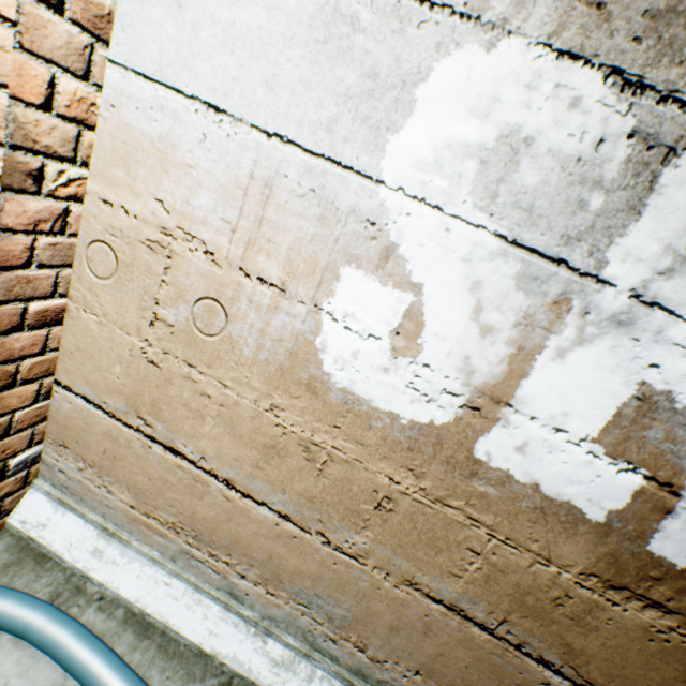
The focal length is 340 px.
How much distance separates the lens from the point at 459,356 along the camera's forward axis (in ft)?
2.74

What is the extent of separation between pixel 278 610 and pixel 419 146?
1.47m

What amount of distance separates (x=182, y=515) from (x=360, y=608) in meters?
0.66

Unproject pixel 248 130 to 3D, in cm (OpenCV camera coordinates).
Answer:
(-23, -51, 82)

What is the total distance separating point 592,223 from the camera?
2.32ft

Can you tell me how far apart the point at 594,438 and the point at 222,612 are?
51.7 inches

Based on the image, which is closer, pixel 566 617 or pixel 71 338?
pixel 566 617

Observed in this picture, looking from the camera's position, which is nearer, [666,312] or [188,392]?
[666,312]

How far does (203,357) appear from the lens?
1.01 meters

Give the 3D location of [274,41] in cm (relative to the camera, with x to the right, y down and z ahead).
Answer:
(-15, -67, 77)

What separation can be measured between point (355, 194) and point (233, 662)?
154cm

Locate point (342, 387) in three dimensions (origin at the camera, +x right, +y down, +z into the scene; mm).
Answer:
(-1, 120, 927)

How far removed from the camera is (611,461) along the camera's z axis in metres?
0.81

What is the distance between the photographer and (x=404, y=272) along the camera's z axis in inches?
32.2

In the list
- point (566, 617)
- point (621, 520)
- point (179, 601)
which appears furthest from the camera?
point (179, 601)

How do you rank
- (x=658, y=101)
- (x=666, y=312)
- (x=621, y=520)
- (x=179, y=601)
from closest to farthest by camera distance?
(x=658, y=101) → (x=666, y=312) → (x=621, y=520) → (x=179, y=601)

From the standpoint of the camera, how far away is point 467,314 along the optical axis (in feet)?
2.65

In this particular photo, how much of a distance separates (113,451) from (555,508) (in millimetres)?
1373

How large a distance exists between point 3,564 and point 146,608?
51 centimetres

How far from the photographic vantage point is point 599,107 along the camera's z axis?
661 mm

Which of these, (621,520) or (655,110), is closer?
(655,110)

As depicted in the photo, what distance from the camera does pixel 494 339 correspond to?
806 mm

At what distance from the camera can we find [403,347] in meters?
0.86
